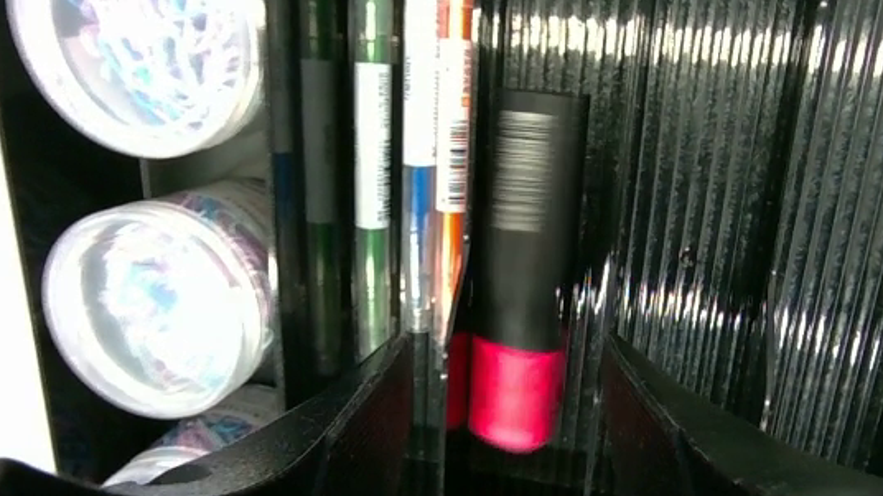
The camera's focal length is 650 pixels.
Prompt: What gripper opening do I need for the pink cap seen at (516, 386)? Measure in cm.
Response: 2.5 cm

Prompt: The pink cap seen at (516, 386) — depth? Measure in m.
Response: Roughly 0.191 m.

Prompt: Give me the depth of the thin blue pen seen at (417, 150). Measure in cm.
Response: I'd estimate 18.7 cm.

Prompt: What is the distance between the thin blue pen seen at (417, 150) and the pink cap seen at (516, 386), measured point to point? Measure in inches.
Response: It comes to 2.9 in.

